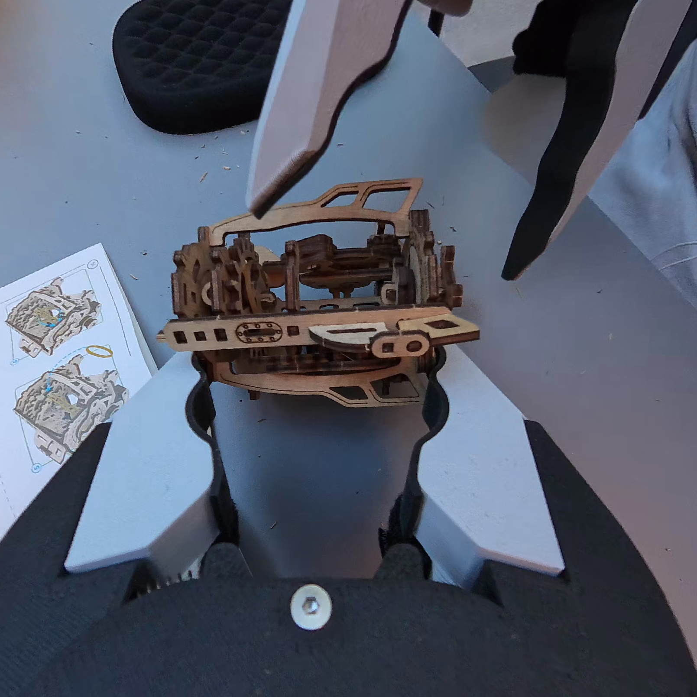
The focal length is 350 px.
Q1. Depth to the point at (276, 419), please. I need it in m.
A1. 0.161 meters.

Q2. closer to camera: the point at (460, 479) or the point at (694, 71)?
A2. The point at (460, 479).

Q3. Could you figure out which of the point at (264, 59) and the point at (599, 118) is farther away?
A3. The point at (264, 59).

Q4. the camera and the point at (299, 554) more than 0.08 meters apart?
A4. Yes.

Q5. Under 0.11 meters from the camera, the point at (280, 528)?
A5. No.

